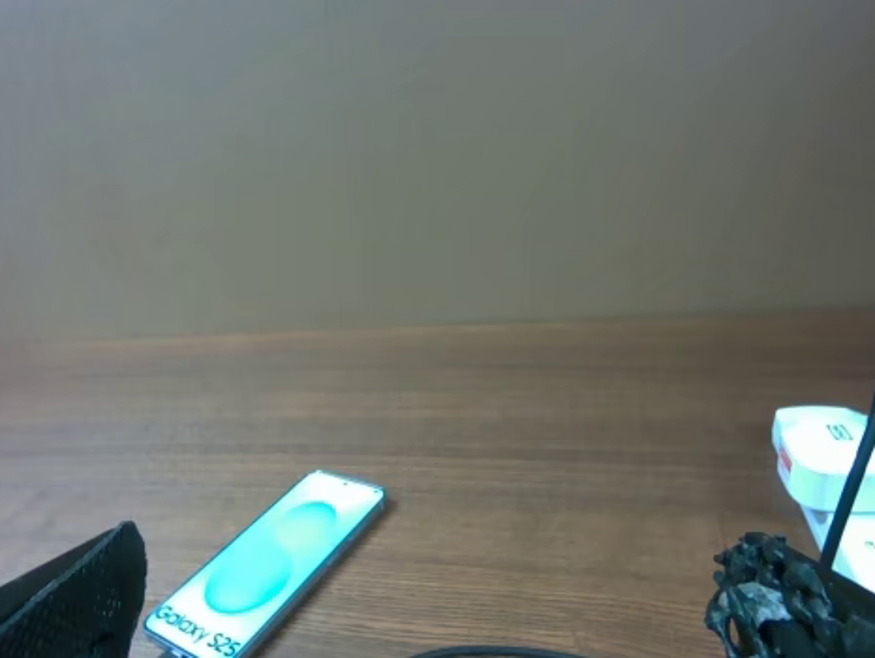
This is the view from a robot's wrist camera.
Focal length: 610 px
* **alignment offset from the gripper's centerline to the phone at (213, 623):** 11.9cm left, 19.6cm down
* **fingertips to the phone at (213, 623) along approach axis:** 15.3cm
